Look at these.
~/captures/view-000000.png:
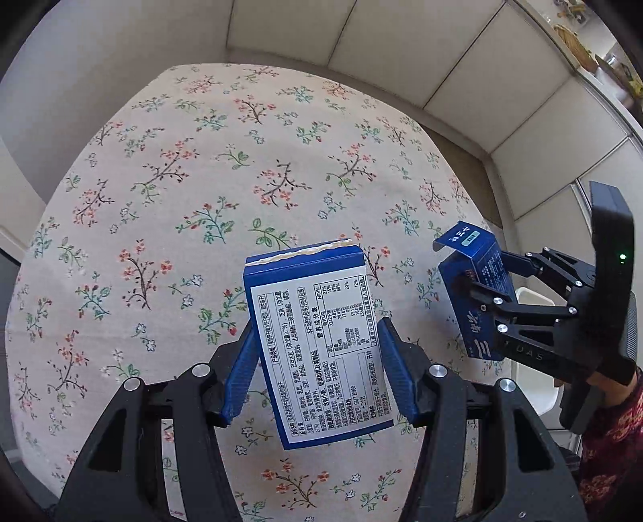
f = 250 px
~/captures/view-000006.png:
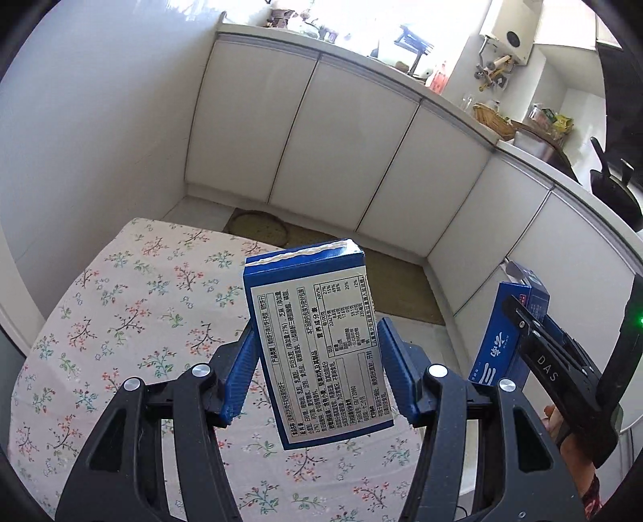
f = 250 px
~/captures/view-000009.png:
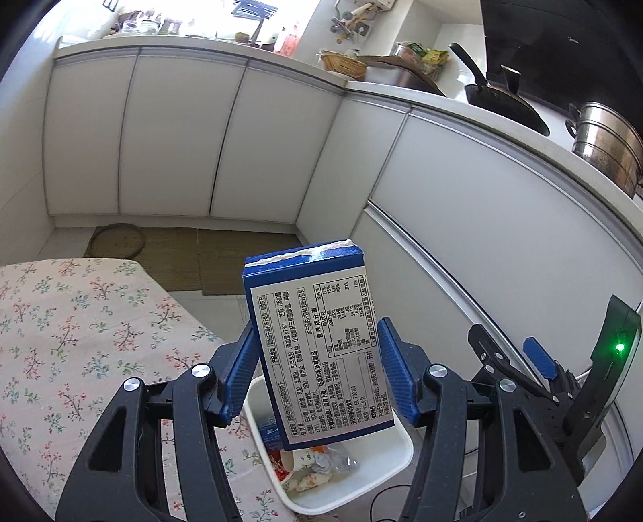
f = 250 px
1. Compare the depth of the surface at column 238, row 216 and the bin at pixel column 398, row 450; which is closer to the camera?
bin at pixel column 398, row 450
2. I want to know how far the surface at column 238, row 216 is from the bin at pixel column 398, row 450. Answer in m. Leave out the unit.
0.993
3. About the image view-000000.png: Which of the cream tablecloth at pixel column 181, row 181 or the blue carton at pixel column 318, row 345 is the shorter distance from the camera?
blue carton
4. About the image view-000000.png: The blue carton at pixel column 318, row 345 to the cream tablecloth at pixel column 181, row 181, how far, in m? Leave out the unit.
0.199
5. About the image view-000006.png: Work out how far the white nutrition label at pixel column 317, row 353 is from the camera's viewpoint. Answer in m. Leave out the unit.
0.104
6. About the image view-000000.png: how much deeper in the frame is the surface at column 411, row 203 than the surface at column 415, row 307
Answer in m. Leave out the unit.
0.051
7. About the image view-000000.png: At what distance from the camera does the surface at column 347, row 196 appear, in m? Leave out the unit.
0.253
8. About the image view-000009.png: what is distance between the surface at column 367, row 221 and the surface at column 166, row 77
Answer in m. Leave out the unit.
0.838
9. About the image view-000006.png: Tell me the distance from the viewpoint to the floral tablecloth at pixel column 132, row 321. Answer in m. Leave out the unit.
0.276
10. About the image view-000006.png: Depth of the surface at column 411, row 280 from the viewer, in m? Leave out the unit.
1.124
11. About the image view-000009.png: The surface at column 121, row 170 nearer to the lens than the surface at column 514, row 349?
no
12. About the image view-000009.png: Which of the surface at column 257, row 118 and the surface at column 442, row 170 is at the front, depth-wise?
surface at column 442, row 170
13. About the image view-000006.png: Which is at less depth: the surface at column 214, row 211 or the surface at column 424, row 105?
surface at column 424, row 105
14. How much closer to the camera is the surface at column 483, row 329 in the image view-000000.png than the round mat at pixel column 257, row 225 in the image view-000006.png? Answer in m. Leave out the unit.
0.830
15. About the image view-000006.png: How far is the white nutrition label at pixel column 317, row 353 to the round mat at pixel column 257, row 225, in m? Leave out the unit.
0.967
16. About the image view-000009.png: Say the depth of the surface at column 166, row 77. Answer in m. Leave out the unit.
0.521
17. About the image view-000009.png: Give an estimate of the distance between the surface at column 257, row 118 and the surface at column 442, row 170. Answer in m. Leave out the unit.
0.657
